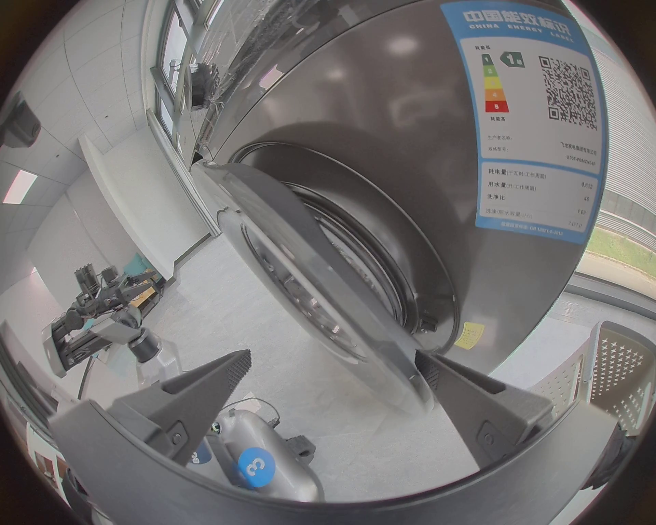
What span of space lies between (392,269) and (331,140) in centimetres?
12.1

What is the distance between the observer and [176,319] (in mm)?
1380

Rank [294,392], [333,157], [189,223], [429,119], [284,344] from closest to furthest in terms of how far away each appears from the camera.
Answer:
[429,119], [333,157], [294,392], [284,344], [189,223]

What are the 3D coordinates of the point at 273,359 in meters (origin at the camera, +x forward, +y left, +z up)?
(0.736, 0.255, -0.447)

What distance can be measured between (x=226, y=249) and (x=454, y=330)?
8.569 feet

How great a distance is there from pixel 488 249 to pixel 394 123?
8.8 centimetres

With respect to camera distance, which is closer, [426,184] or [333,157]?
[426,184]

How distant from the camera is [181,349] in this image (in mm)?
1007

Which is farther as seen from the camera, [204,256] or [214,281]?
[204,256]

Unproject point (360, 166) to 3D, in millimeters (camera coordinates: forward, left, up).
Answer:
(103, -20, 60)

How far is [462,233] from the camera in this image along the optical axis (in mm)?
89

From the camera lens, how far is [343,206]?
0.471 feet

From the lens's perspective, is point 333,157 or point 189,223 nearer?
point 333,157

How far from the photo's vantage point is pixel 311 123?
9.7 centimetres

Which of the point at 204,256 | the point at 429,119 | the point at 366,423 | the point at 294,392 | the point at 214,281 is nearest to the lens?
the point at 429,119

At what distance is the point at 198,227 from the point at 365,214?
13.206ft

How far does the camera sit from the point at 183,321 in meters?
1.293

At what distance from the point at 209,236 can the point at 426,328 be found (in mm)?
4093

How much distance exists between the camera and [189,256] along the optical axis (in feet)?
9.514

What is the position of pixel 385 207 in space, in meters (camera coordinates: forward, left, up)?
(0.115, -0.039, 0.038)

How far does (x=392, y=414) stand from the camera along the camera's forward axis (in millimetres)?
426

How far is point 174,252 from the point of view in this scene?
2739 millimetres

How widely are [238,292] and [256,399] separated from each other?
0.863 m
